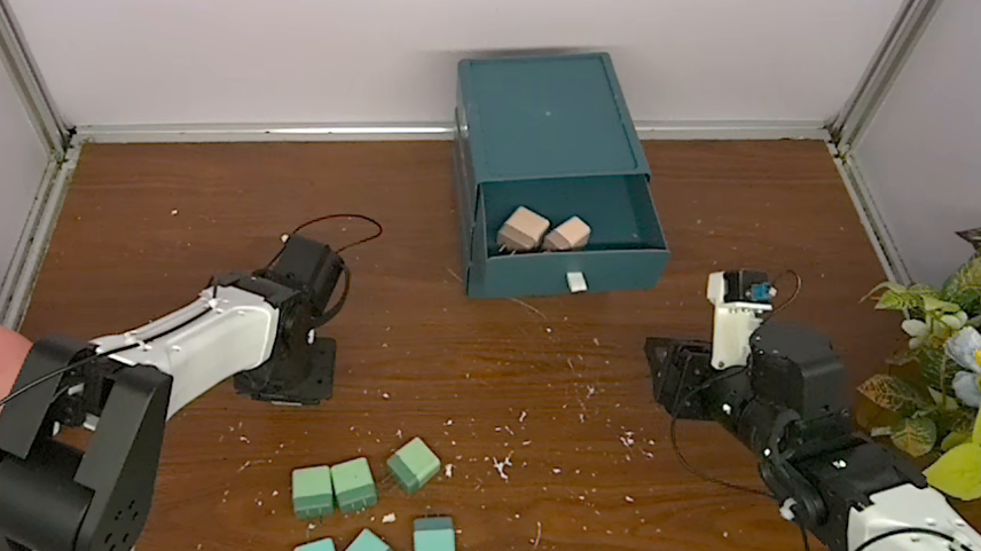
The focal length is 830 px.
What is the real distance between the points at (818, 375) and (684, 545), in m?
0.327
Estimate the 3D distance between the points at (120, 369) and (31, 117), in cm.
80.7
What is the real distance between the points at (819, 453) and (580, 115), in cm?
43.8
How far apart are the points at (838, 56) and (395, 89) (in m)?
0.620
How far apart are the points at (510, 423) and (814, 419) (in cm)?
37.3
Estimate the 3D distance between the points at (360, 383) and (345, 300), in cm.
17.5
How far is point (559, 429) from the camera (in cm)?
93.9
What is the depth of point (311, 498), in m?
0.868
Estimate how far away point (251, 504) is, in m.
0.887
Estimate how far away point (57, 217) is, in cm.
116.0
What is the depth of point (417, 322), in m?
1.032
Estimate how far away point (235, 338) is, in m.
0.641
